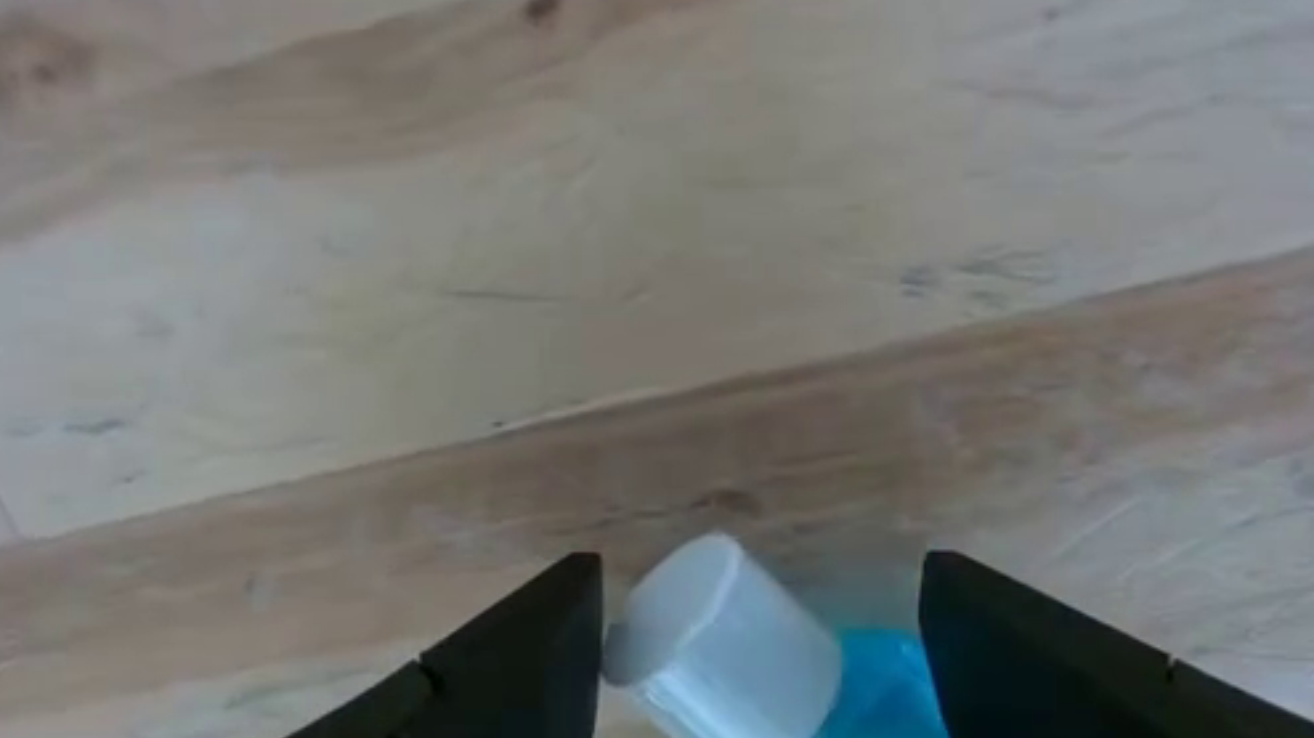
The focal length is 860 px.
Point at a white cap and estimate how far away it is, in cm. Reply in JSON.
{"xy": [720, 657], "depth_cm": 9.9}
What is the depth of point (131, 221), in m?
0.103
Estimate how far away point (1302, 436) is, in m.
0.106
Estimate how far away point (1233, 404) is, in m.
0.105
